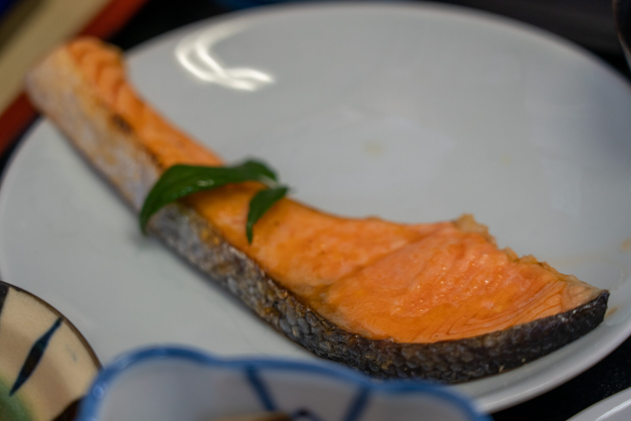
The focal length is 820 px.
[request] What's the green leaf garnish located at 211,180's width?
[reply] 2.3 cm.
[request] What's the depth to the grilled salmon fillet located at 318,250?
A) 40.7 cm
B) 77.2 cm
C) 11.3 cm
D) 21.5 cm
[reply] D)
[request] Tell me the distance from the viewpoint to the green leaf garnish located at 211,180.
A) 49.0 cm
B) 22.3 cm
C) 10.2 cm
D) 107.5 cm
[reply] B)
